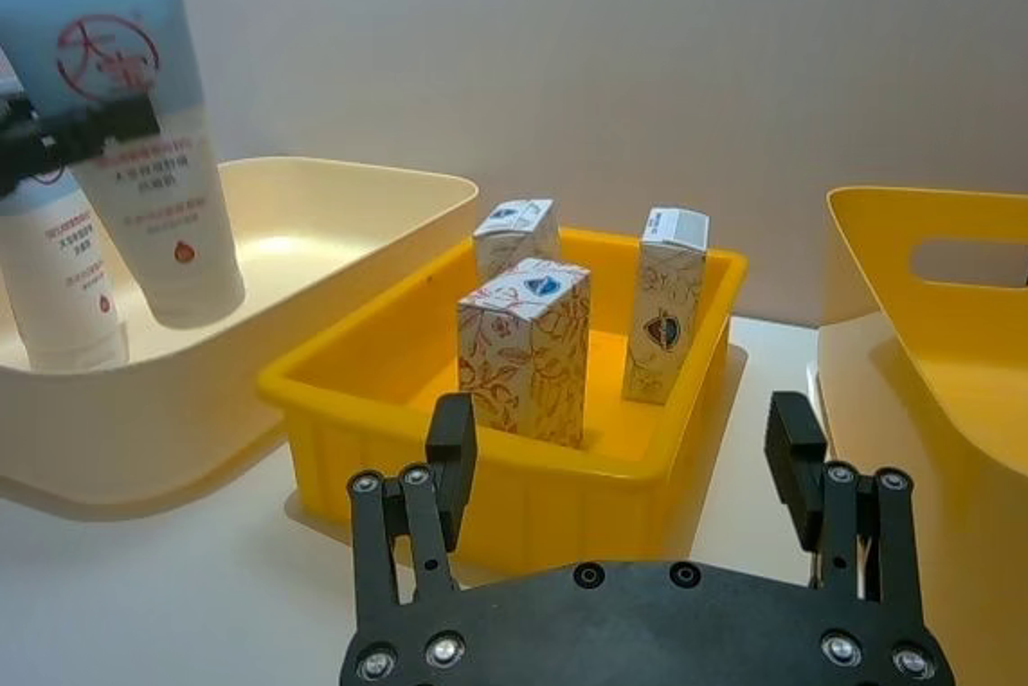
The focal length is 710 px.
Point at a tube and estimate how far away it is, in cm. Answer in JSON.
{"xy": [90, 38], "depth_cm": 29.8}
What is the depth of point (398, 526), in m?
0.144
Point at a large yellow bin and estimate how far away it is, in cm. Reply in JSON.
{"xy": [1010, 395], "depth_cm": 43.6}
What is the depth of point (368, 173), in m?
0.603
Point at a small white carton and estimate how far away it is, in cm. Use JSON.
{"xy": [674, 245], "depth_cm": 37.1}
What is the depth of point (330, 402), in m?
0.282
